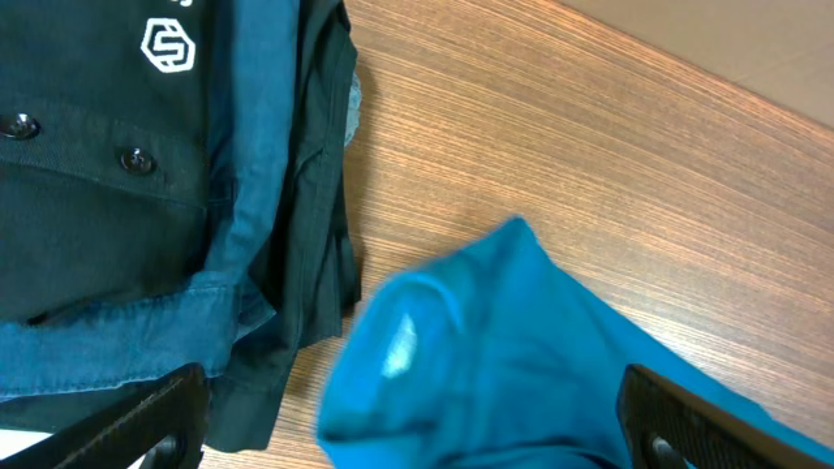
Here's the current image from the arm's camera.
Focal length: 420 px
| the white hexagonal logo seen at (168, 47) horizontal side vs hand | left |
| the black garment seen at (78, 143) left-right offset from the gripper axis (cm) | 13.2 left |
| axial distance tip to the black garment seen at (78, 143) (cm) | 9.2 |
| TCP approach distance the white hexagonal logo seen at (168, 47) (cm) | 13.5 |
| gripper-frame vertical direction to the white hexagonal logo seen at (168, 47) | up |
